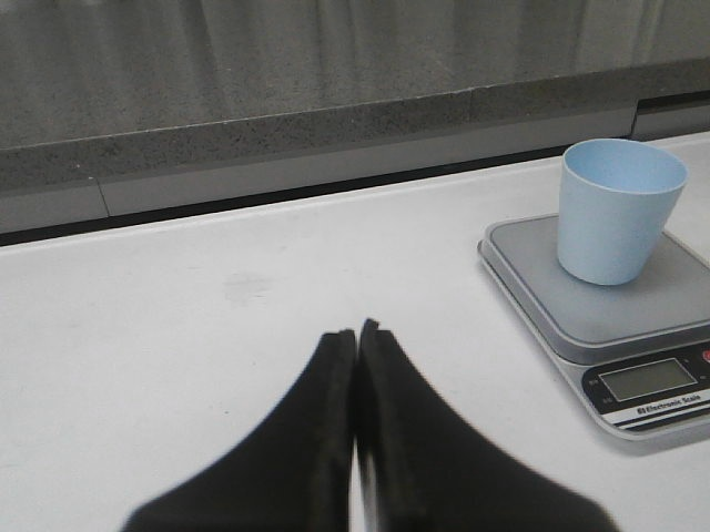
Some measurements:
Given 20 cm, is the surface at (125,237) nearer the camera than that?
no
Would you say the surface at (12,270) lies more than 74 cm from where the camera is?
no
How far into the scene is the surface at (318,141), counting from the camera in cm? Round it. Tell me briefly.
The depth is 54 cm.
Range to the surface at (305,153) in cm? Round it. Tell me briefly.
Close to 56 cm.
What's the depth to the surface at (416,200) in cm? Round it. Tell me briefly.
Close to 57 cm.
